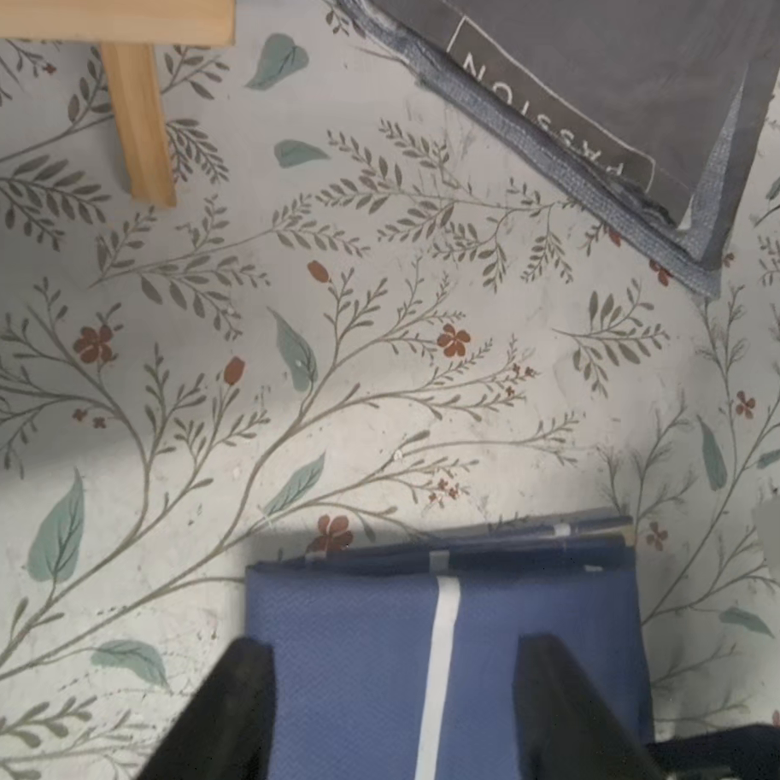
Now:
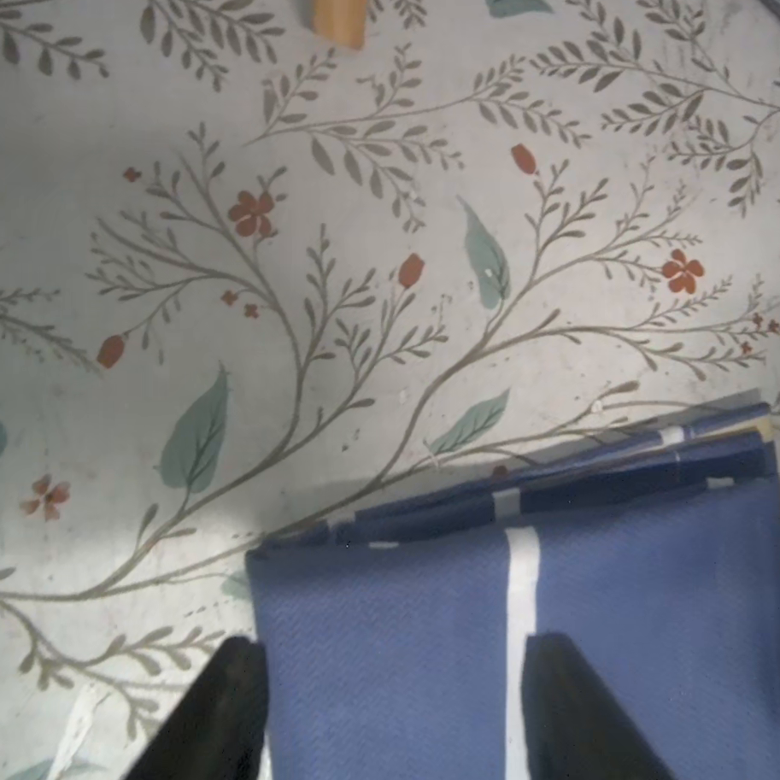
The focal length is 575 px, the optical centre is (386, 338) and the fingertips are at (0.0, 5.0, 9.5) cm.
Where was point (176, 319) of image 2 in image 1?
[33, 439]
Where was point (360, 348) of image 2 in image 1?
[196, 439]
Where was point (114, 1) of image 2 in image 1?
out of view
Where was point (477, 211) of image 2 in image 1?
[284, 316]
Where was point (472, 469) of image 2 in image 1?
[300, 522]
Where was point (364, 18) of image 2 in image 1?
[174, 180]
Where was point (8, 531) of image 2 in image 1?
out of view
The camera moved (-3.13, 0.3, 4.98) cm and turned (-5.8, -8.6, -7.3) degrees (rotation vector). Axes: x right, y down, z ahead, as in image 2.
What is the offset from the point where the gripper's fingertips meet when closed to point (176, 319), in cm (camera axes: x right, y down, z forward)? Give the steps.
Same point in image 1: (33, 439)
Lens distortion: small
Corrected for the turn = (33, 439) rotated by (5.8, 8.6, 7.3) degrees = (139, 338)
Parallax in x = 139 - 176 = -37 px
Pixels from centre = 139 - 386 = -247 px
Depth = (focal length * move right - pixels from centre * move ahead) / parallax = (575 * (-3.13) - (-247) * 4.98) / (-37) = (-1799.75 - (-1230.06)) / (-37) = -569.69 / (-37) = 15.4 cm
Right of the camera = (x - centre x) * depth / focal length = (176 - 386) * 15.4 / 575 = -5.6 cm
Down from the camera = (y - centre y) * depth / focal length = (319 - 338) * 15.4 / 575 = -0.5 cm
From the fingertips = (right, down, depth) - fingertips = (-5.6, -0.5, 15.4) - (0.0, 5.0, 9.5) = (-5.6, -5.5, 5.9) cm
Between the fingers? no
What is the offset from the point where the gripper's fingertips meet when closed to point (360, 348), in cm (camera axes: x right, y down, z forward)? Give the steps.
Same point in image 1: (196, 439)
Lens distortion: small
Corrected for the turn = (196, 439) rotated by (5.8, 8.6, 7.3) degrees = (282, 359)
Parallax in x = 282 - 360 = -78 px
Pixels from centre = 282 - 386 = -104 px
Depth = (focal length * move right - pixels from centre * move ahead) / parallax = (575 * (-3.13) - (-104) * 4.98) / (-78) = (-1799.75 - (-517.92)) / (-78) = -1281.83 / (-78) = 16.4 cm
Right of the camera = (x - centre x) * depth / focal length = (360 - 386) * 16.4 / 575 = -0.7 cm
Down from the camera = (y - centre y) * depth / focal length = (348 - 338) * 16.4 / 575 = 0.3 cm
From the fingertips = (right, down, depth) - fingertips = (-0.7, 0.3, 16.4) - (0.0, 5.0, 9.5) = (-0.7, -4.7, 6.9) cm
Between the fingers? no
